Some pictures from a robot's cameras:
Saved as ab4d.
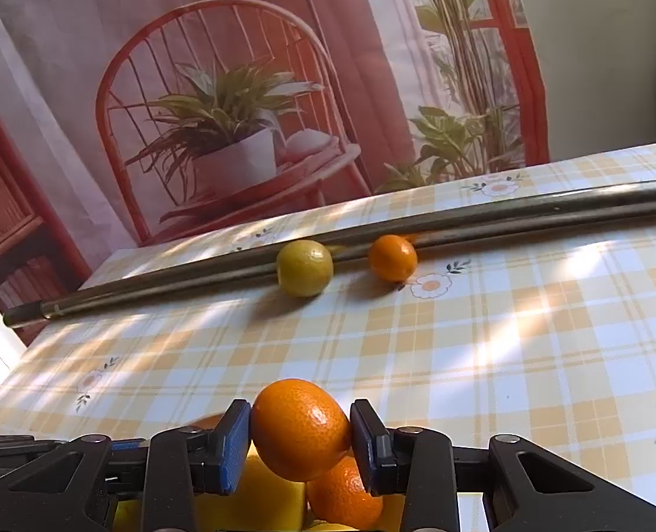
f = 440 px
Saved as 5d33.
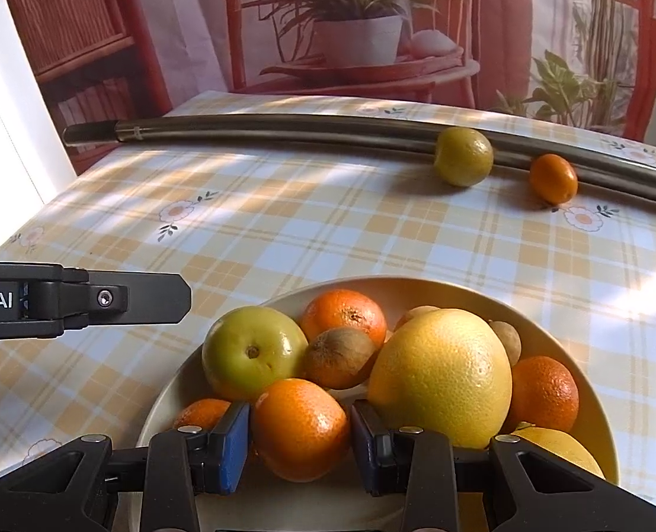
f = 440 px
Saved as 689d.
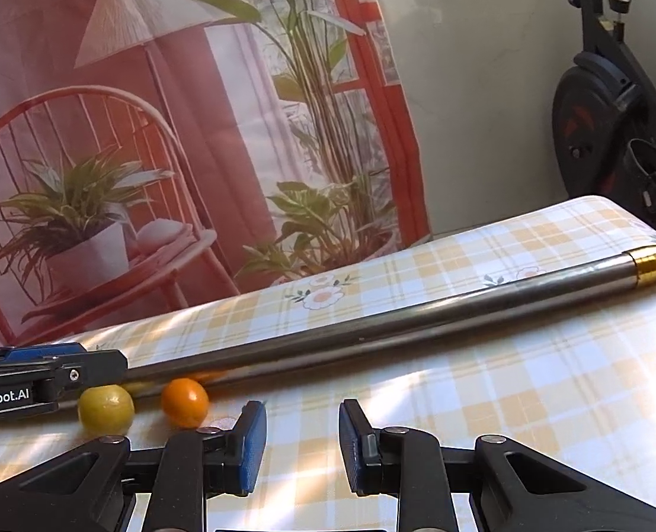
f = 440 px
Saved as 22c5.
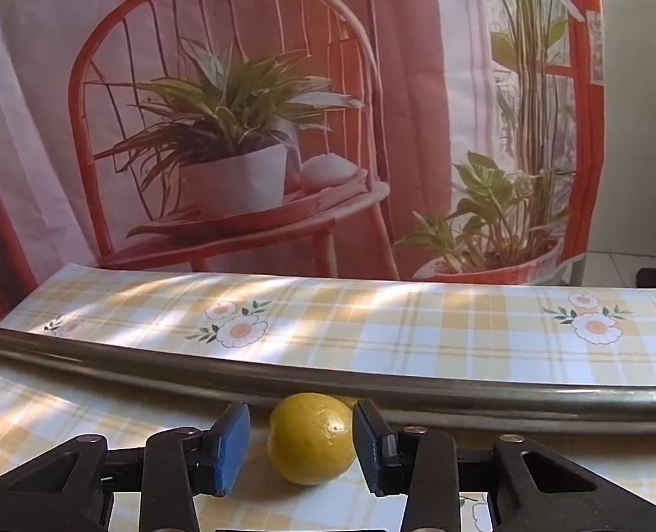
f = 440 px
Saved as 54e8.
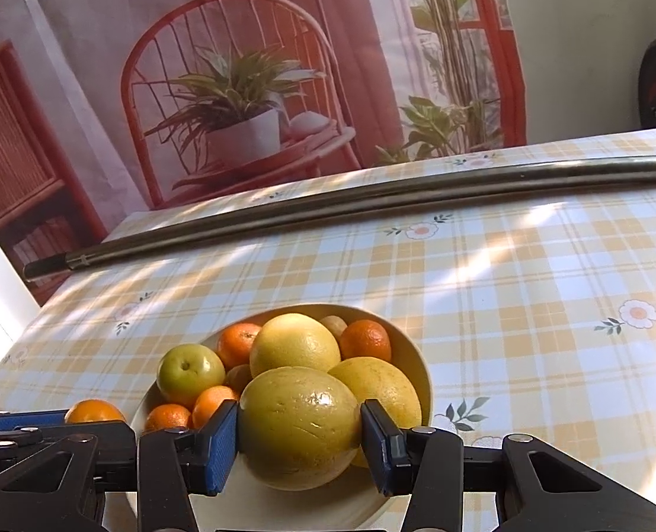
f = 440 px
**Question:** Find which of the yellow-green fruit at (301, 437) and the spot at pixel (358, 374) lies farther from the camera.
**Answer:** The spot at pixel (358, 374)

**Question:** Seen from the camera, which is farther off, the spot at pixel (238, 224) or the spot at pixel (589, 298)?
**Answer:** The spot at pixel (238, 224)

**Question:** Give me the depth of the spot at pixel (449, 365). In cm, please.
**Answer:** 27.9 cm

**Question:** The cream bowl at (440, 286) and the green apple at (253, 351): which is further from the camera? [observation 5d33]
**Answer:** The cream bowl

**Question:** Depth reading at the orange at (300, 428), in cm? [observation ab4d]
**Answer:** 12.4 cm

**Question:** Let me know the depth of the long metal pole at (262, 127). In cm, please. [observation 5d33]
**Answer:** 42.3 cm

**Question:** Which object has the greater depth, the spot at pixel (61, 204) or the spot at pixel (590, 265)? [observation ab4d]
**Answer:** The spot at pixel (61, 204)

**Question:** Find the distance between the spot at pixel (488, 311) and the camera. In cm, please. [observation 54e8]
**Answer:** 30.9 cm

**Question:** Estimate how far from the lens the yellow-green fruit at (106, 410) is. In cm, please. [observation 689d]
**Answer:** 29.9 cm

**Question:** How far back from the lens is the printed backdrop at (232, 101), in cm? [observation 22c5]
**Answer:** 52.7 cm

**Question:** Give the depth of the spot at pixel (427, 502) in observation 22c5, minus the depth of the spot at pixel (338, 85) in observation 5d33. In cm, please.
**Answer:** -63.1 cm

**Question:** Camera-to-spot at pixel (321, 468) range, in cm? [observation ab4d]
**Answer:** 12.4 cm

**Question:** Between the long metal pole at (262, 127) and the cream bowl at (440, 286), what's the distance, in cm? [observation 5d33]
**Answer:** 28.0 cm

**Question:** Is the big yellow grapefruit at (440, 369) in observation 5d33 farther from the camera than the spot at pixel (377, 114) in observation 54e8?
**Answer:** No

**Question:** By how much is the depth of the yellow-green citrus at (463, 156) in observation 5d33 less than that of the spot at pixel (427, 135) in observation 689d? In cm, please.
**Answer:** 98.2 cm

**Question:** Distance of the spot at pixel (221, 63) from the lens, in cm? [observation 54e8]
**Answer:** 73.4 cm

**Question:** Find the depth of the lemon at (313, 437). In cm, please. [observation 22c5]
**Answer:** 19.6 cm

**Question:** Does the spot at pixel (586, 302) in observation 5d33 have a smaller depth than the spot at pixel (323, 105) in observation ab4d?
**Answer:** Yes

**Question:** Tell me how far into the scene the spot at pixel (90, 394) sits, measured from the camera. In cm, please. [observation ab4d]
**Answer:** 35.5 cm

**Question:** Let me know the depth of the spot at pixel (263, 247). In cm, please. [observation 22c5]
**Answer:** 62.5 cm

